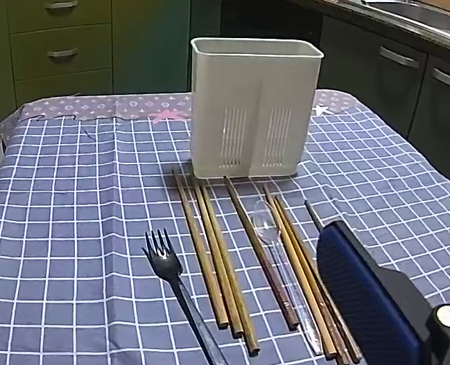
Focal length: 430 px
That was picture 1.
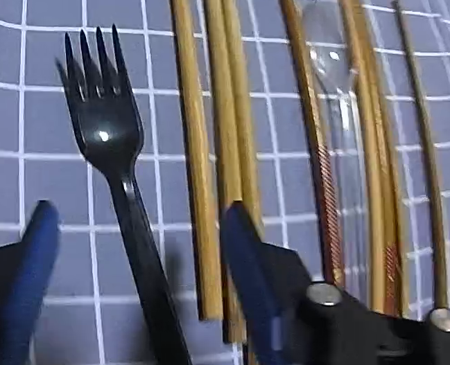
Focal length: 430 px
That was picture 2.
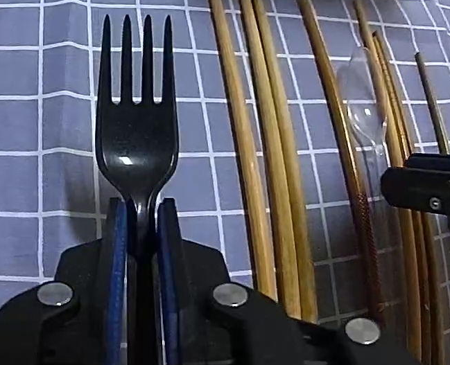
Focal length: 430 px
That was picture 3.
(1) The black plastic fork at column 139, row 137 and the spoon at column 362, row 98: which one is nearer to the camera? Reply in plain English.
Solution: The black plastic fork sits closer.
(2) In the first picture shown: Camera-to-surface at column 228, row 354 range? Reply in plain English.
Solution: Looks like 12.6 inches.
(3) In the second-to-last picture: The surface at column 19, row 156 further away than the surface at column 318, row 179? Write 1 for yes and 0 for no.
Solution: 0
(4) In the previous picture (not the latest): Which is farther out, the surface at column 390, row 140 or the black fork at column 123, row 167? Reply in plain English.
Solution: Looks like the surface at column 390, row 140.
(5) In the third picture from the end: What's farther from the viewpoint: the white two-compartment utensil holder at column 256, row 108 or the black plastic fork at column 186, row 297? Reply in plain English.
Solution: The white two-compartment utensil holder is more distant.
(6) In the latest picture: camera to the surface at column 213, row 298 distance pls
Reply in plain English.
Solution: Depth: 3.1 inches.
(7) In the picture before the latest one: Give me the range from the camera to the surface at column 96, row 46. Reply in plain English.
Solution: That's 6.7 inches.
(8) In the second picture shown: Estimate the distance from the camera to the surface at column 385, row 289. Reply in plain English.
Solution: The surface at column 385, row 289 sits about 8.0 inches away.
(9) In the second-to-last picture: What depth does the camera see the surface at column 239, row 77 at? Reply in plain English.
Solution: It's roughly 7.5 inches from the lens.
